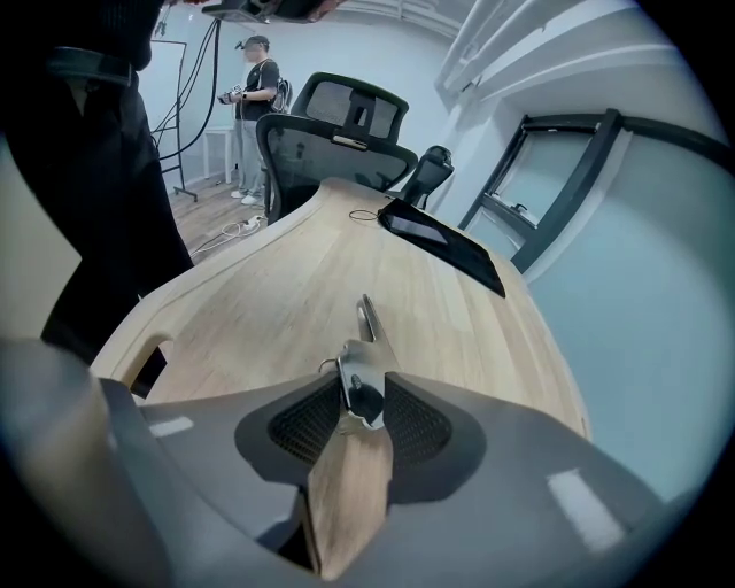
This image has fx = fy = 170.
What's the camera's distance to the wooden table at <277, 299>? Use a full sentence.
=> The wooden table at <277, 299> is at a depth of 0.159 m.
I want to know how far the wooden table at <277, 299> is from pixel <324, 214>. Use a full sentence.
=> The estimated distance from pixel <324, 214> to the wooden table at <277, 299> is 0.216 m.
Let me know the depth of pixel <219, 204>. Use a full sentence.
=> The distance between the camera and pixel <219, 204> comes out to 1.388 m.
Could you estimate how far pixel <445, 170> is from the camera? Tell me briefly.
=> Pixel <445, 170> is at a depth of 1.310 m.
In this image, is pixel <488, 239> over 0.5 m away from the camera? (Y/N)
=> Y
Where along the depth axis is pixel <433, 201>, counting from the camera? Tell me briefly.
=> Looking through the camera, pixel <433, 201> is about 1.712 m away.
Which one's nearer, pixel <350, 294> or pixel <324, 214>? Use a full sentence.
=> Comparing pixel <350, 294> with pixel <324, 214>, the nearer to the camera is pixel <350, 294>.
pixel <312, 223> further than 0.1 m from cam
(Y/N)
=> Y
